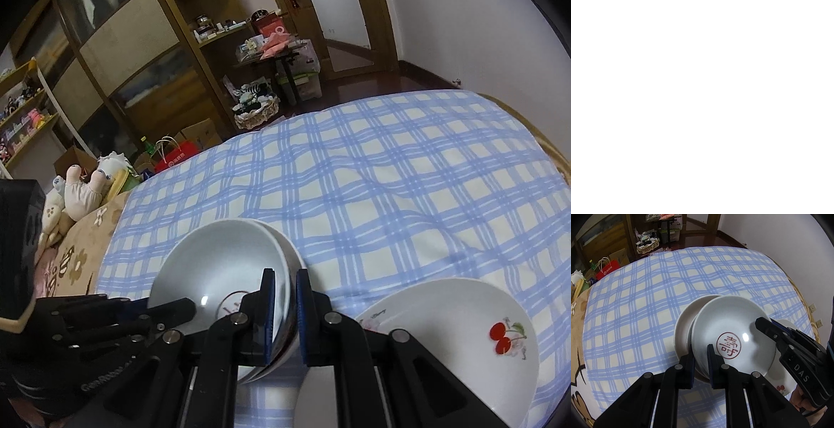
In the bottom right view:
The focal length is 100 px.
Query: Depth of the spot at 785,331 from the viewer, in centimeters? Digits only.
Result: 9.2
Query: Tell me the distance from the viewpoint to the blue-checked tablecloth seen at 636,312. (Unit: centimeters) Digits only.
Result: 19.4
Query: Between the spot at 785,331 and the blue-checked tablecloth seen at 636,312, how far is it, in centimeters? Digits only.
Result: 27.0
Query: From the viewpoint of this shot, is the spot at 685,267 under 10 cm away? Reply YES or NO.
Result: NO
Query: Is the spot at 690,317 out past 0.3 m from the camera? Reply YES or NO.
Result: NO
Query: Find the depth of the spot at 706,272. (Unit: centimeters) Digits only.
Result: 25.8
